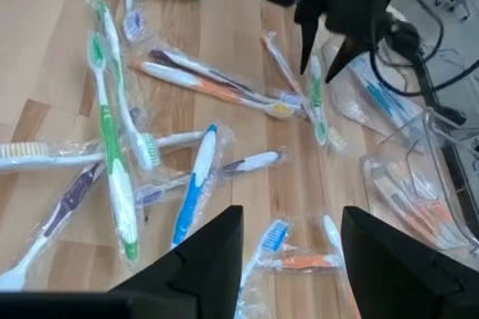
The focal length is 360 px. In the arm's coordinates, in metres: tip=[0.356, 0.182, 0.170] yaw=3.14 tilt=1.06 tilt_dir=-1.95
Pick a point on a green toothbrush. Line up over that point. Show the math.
Green toothbrush: pixel (118, 176)
Where the gripper would land: (122, 315)
Offset right in the image ≈ -0.028 m
Offset up in the image ≈ 0.084 m
Image right, in the arm's axes = (cos(yaw), sin(yaw)) = (cos(3.14), sin(3.14)) = (-1.000, 0.002)
Image up, in the arm's axes = (-sin(yaw), cos(yaw)) = (-0.002, -1.000)
Move = offset right · image right + offset up · image up = -0.028 · (-1.000, 0.002) + 0.084 · (-0.002, -1.000) = (0.028, -0.084) m
Goal = tip + move = (0.356, 0.182) + (0.028, -0.084) = (0.384, 0.098) m
Length of the move = √(0.028² + (-0.084)²) = 0.089 m
Already lined up (within 0.02 m)? 0.089 ≥ 0.02, so no
